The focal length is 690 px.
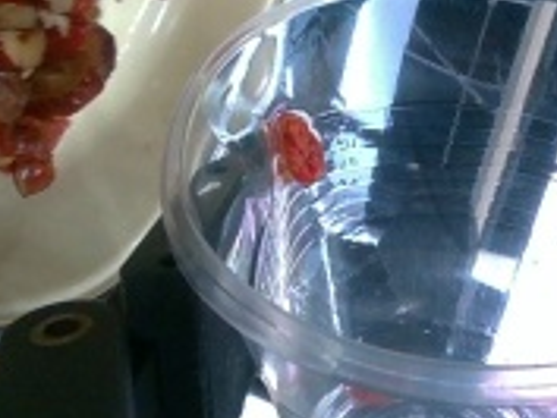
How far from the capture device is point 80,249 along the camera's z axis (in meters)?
0.135

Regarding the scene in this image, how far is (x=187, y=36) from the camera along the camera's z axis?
159mm

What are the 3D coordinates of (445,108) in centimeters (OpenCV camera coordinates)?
(3.2, -1.9, 12.5)

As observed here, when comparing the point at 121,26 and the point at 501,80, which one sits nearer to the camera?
the point at 501,80

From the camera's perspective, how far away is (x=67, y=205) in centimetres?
13.8

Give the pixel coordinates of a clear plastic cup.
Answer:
[470,209]

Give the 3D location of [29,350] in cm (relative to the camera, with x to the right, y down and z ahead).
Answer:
(-2.2, 1.3, 6.7)

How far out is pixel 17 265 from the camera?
12.5 cm

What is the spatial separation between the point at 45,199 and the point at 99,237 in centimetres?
1.2

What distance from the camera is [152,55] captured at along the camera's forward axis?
0.157 metres

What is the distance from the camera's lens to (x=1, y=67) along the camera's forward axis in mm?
113

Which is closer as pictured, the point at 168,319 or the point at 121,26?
the point at 168,319

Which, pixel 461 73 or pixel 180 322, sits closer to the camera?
pixel 180 322

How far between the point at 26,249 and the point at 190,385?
0.208ft

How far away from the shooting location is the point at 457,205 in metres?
0.140

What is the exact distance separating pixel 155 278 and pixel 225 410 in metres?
0.020

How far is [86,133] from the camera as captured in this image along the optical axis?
147 millimetres
